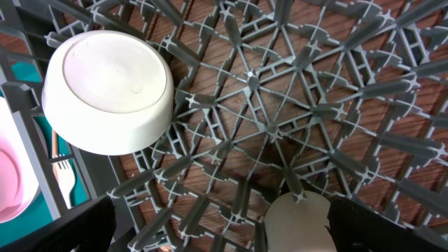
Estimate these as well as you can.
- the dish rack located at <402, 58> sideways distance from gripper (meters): 0.184 to the right
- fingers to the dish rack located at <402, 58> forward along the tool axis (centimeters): 16.8
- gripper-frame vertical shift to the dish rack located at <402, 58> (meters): 0.037 up
